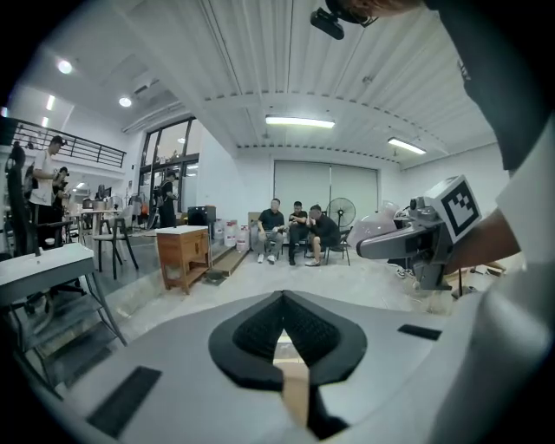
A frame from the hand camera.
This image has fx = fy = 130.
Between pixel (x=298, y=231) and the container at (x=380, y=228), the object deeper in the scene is pixel (x=298, y=231).
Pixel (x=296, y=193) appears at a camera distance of 12.2 ft.
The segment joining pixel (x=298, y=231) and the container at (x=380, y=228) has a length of 8.2 ft.
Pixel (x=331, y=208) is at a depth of 11.3 ft.
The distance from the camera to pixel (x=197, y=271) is 5.3 ft.
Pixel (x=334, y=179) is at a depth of 12.0 ft.
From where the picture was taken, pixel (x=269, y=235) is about 8.5 ft away.
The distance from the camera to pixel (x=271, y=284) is 5.5 ft.
